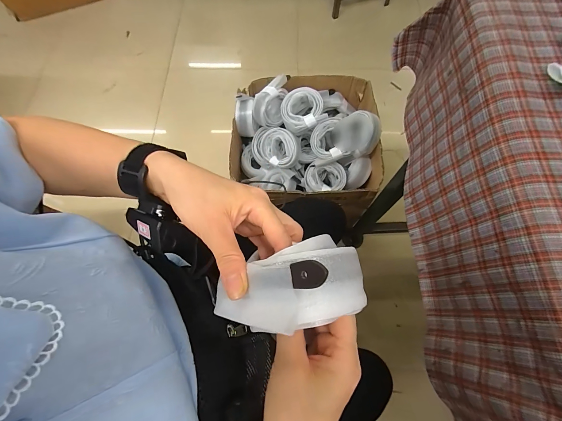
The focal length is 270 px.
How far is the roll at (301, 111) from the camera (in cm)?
74.1
